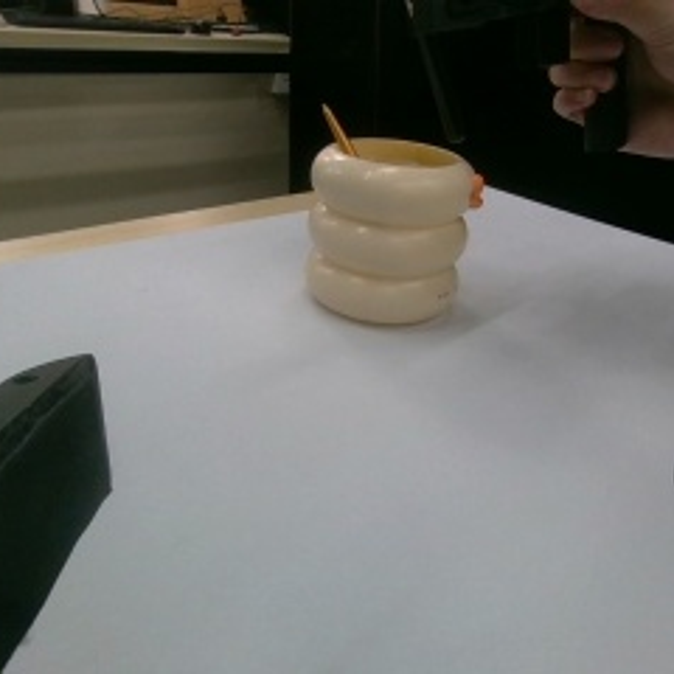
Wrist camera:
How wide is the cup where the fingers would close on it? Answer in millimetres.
95
